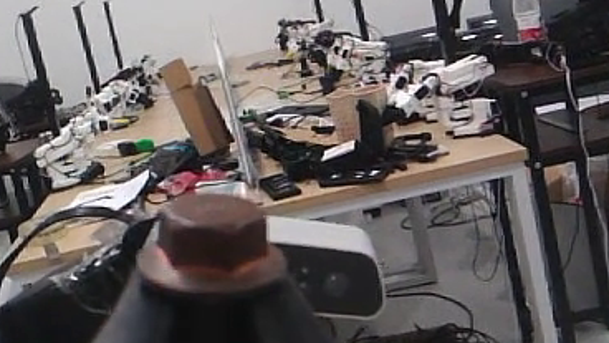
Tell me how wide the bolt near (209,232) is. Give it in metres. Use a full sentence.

The real width of the bolt near (209,232) is roughly 0.014 metres.

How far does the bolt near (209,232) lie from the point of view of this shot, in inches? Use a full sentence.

The estimated depth of the bolt near (209,232) from the camera is 4.1 inches.

